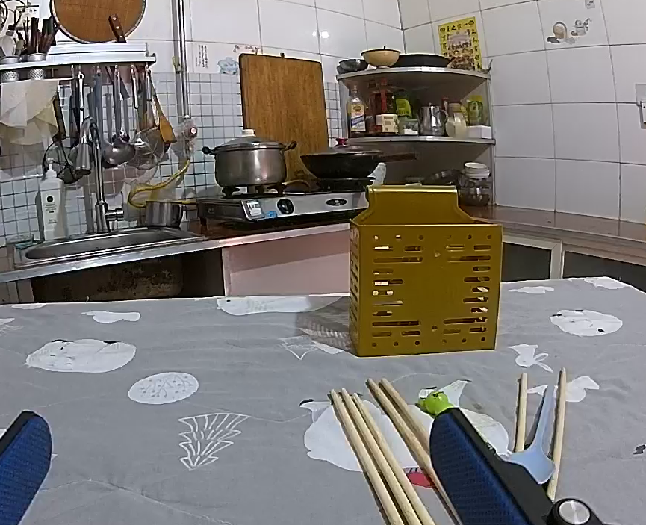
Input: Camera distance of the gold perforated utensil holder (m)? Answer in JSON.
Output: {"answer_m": 0.45}
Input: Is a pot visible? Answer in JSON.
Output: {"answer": true}
